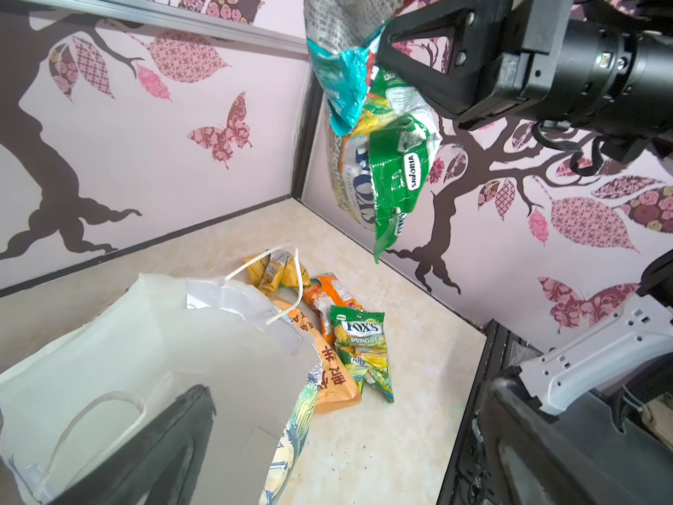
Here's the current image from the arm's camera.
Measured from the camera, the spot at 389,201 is 0.180 m away.
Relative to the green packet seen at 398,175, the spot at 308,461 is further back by 0.248 m.
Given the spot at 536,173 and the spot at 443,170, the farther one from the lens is the spot at 443,170.
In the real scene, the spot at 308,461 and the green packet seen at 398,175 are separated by 0.419 m, point to point.
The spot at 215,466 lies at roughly 0.390 m from the camera.
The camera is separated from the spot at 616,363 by 0.350 m.
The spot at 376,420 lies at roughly 0.489 m from the camera.
